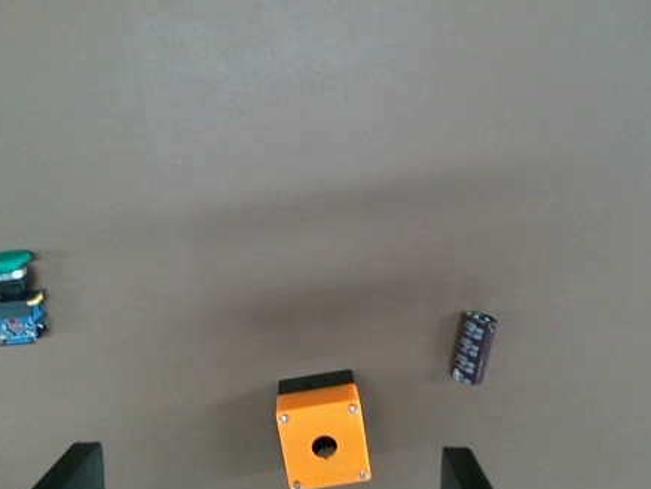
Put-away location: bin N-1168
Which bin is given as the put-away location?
N-1168
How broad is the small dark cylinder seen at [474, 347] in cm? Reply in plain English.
In reality, the small dark cylinder seen at [474, 347] is 3.3 cm wide.
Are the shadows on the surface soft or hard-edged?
Soft
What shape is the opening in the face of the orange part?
Round
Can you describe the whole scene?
A few small parts are spread out on a plain grey-brown surface, seen from above. There is an orange and black box, a dark cylindrical part with pale markings, and a blue and black part with a green cap at the left edge. Two dark gripper fingers poke in at the bottom.
